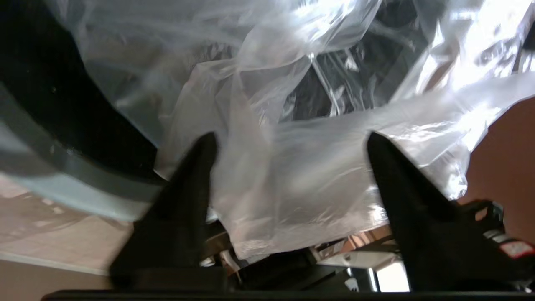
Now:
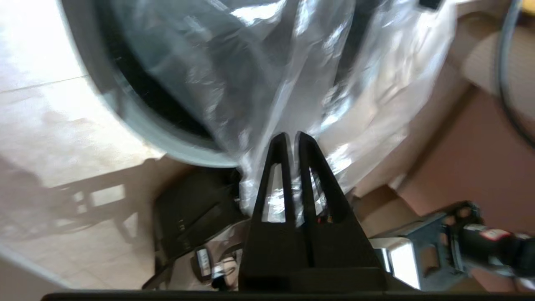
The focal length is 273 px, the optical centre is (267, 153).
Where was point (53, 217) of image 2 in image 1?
[29, 221]
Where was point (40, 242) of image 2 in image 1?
[28, 242]
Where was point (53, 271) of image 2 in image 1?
[55, 260]
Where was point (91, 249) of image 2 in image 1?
[85, 240]
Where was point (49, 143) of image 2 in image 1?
out of view
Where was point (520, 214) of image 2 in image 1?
out of view
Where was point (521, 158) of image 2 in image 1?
out of view
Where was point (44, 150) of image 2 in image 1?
out of view
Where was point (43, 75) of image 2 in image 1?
out of view
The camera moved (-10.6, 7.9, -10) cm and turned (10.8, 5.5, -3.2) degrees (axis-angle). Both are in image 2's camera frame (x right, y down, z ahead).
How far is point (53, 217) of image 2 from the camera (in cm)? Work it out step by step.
Match in image 1: (29, 221)
Lens distortion: small
Without the rotation = (29, 221) rotated by (-10.8, -5.5, 3.2) degrees = (-47, 272)
Parallax in x = -47 − 53 = -100 px
Pixels from centre = -47 − 267 = -314 px
Depth = (focal length × move right − pixels from centre × move ahead) / parallax = (273 × (-10.6) − (-314) × (-10)) / (-100) = (-2893.8 − 3140) / (-100) = -6033.8 / (-100) = 60.3 cm
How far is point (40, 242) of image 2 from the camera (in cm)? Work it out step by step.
Match in image 1: (28, 242)
Lens distortion: small
Without the rotation = (28, 242) rotated by (-10.8, -5.5, 3.2) degrees = (-54, 299)
Parallax in x = -54 − 40 = -94 px
Pixels from centre = -54 − 267 = -321 px
Depth = (focal length × move right − pixels from centre × move ahead) / parallax = (273 × (-10.6) − (-321) × (-10)) / (-94) = (-2893.8 − 3210) / (-94) = -6103.8 / (-94) = 64.9 cm
